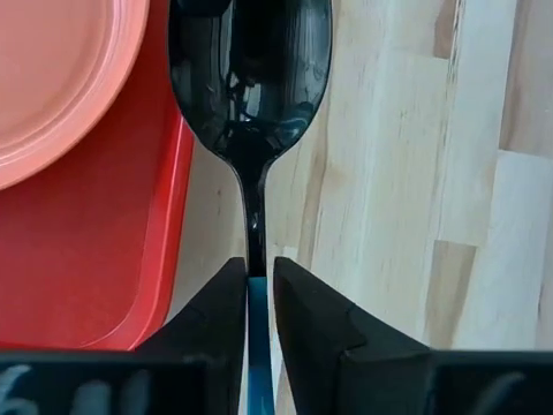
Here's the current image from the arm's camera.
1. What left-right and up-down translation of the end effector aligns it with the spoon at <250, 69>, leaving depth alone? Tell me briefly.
0.2 inches left and 2.2 inches up.
